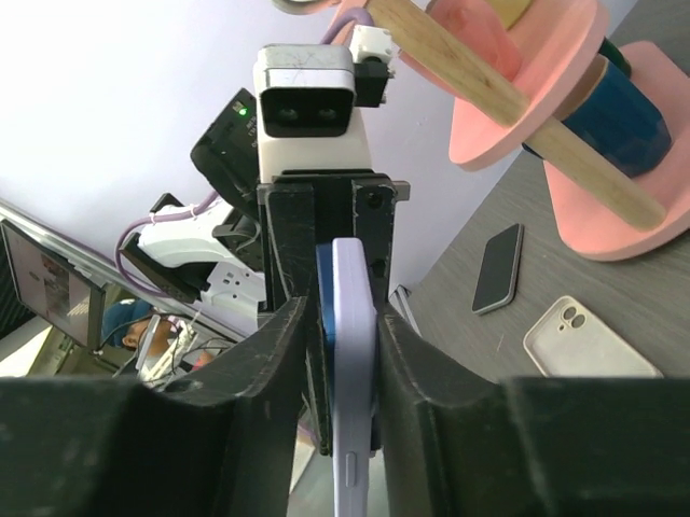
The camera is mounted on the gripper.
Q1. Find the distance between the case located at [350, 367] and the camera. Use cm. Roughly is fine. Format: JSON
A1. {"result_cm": 12}

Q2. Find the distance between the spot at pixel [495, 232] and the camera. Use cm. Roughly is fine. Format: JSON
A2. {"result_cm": 68}

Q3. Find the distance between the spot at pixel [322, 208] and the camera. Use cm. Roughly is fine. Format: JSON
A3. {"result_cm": 21}

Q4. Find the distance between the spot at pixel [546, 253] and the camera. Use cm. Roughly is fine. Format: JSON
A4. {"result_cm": 53}

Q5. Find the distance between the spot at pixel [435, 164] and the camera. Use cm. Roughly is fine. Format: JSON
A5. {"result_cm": 82}

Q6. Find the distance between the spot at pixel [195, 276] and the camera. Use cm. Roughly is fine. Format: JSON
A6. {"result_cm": 54}

